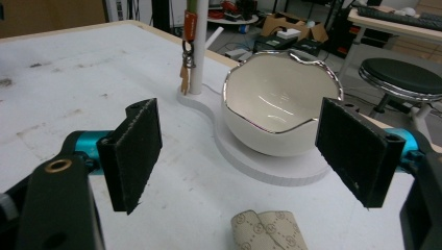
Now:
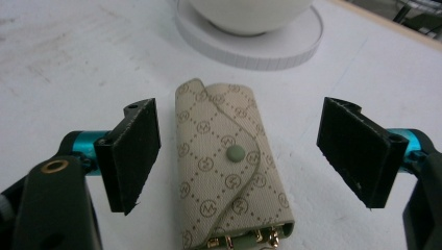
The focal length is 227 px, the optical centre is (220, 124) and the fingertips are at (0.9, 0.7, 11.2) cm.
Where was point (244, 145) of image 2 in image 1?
out of view
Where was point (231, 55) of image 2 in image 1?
[266, 175]
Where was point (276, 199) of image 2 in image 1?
out of view
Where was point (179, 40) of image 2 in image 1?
[221, 158]
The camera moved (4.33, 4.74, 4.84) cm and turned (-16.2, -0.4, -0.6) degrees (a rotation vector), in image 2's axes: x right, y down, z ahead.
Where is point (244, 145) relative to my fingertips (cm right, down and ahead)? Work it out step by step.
Match in image 1: out of view, so can't triangulate
Depth ≈ 12.6 cm
Right of the camera = (x - centre x) * depth / focal length = (244 - 220) * 12.6 / 227 = 1.3 cm
Down from the camera = (y - centre y) * depth / focal length = (145 - 124) * 12.6 / 227 = 1.2 cm
From the fingertips = (right, down, depth) - fingertips = (1.3, 1.2, 12.6) - (0.9, 0.7, 11.2) = (0.4, 0.5, 1.4) cm
Would the fingertips close on that exact spot? maybe
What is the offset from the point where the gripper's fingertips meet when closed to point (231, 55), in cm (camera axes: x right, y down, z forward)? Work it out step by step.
Match in image 1: (266, 175)
Lens distortion: small
Without the rotation = (266, 175) rotated by (16.2, 0.4, 0.6) degrees = (266, 110)
Shift in y = 110 - 55 = 55 px
Pixels from centre = 110 - 124 = -14 px
Depth = (focal length * move down - pixels from centre * move ahead) / shift = (227 * 4.74 - (-14) * 4.84) / 55 = (1075.98 - (-67.76)) / 55 = 1143.74 / 55 = 20.8 cm
Right of the camera = (x - centre x) * depth / focal length = (231 - 220) * 20.8 / 227 = 1.0 cm
Down from the camera = (y - centre y) * depth / focal length = (55 - 124) * 20.8 / 227 = -6.3 cm
From the fingertips = (right, down, depth) - fingertips = (1.0, -6.3, 20.8) - (0.9, 0.7, 11.2) = (0.1, -7.0, 9.6) cm
Would the fingertips close on that exact spot? no
